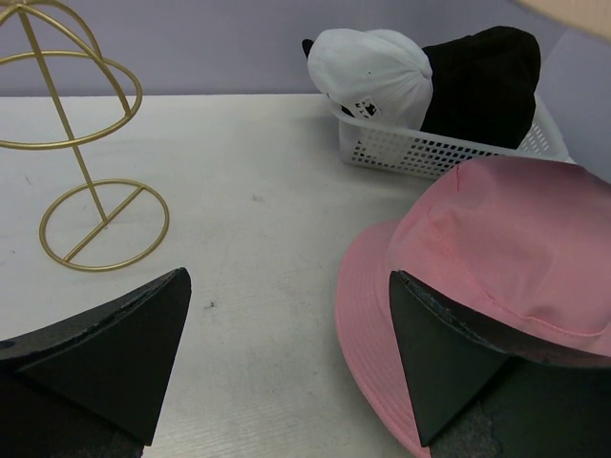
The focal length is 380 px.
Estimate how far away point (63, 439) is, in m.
0.073
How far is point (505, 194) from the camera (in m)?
0.233
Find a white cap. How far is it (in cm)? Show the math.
Position in the image: (374, 72)
Endpoints: (309, 65), (431, 84)
Apparent size = √((431 − 309)² + (84 − 65)²) = 123 px
Real size ≈ 16.1 cm
Distance = focal length × real size ÷ apparent size = 380 × 16.1 ÷ 123 = 49.7 cm
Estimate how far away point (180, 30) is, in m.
0.573
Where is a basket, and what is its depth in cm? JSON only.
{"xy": [408, 152], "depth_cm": 54.2}
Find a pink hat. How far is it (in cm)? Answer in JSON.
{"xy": [503, 236], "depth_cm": 22.0}
